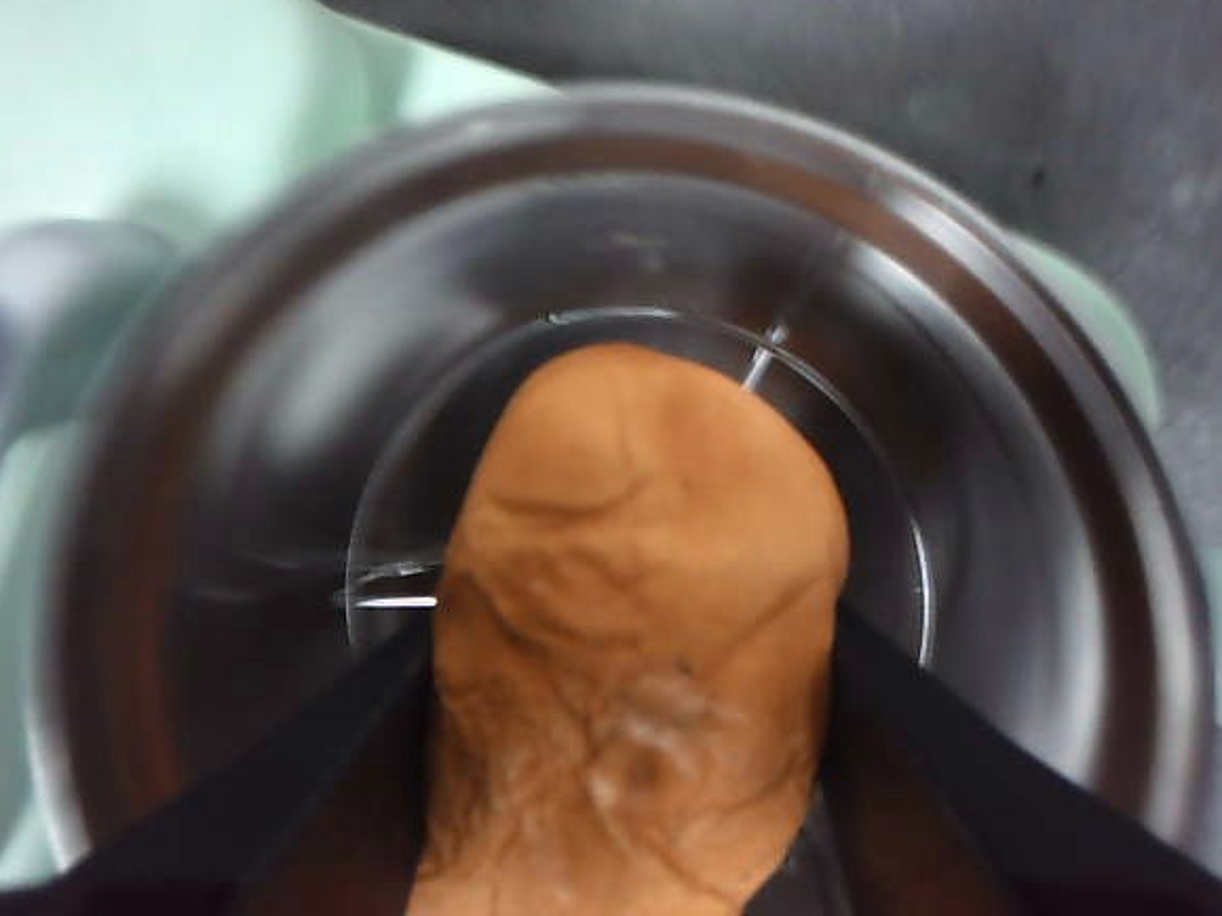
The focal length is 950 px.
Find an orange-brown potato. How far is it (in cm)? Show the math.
Location: (648, 562)
Edge pixels: (435, 618), (826, 673)
Size in pixels = sqrt((826 - 435)^2 + (673 - 618)^2) = 395 px
True size: about 4.0 cm
Depth = focal length * true size / size in pixels = 950 * 4.0 / 395 = 9.6 cm
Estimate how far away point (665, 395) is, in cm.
10.3
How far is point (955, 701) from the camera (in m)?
0.091
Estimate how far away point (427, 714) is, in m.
0.098
